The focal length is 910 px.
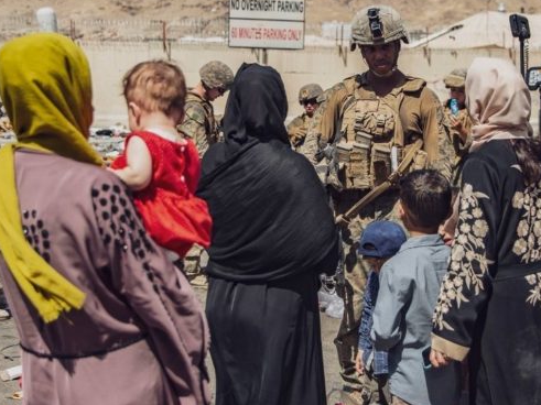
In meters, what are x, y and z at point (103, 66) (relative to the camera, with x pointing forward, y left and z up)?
(23.01, 4.18, 3.40)

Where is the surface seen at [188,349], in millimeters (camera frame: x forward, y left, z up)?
(2605, 231, -418)

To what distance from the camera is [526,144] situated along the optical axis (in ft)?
11.0

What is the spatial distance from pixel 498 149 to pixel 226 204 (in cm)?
107

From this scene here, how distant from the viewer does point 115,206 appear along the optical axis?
96.1 inches

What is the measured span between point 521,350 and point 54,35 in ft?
6.38

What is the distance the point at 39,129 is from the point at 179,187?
512 mm

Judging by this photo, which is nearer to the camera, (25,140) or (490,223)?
(25,140)

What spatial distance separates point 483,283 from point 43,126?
163 cm

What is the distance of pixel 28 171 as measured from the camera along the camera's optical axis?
2451 mm

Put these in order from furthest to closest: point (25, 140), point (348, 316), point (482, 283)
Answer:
point (348, 316)
point (482, 283)
point (25, 140)

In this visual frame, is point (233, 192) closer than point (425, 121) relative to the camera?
Yes

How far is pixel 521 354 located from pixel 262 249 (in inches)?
41.5

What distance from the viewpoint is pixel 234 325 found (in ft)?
12.1

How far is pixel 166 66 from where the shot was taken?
284cm

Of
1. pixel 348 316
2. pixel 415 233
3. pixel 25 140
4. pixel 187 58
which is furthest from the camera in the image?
pixel 187 58

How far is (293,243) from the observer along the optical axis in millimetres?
3560

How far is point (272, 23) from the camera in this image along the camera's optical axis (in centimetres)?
1624

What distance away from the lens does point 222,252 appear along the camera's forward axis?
3665 millimetres

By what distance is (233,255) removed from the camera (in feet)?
11.9

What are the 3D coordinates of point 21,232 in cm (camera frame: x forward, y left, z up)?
(243, 65, -8)

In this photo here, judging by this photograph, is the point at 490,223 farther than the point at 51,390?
Yes

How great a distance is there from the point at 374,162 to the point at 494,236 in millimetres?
2004
